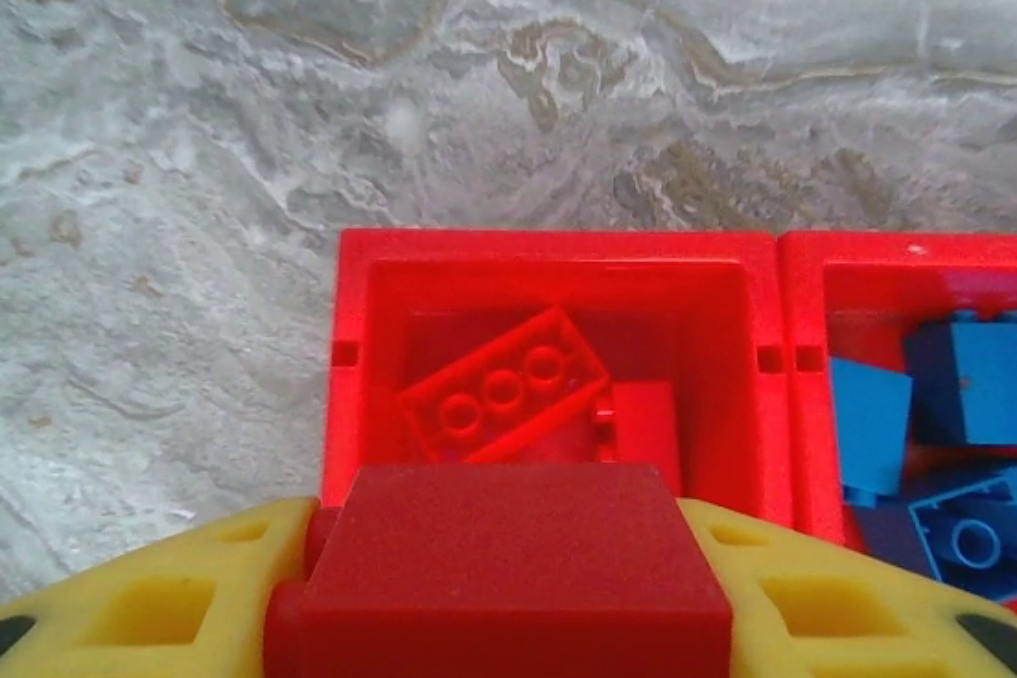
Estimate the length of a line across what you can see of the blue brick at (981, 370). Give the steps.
Real span ≈ 3.8 cm
Edge pixels: (981, 323), (981, 443)
Span in the image = 443 - 323 = 120 px
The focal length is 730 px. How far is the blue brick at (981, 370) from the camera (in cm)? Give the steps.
Distance from the camera = focal length * real span / span in the image = 730 * 3.8 / 120 = 23.1 cm
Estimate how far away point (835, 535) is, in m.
0.17
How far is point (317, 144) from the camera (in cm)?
29.1
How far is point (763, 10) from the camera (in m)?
0.30
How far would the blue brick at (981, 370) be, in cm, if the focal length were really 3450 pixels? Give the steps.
Distance from the camera = focal length * real span / span in the image = 3450 * 3.8 / 120 = 109.2 cm
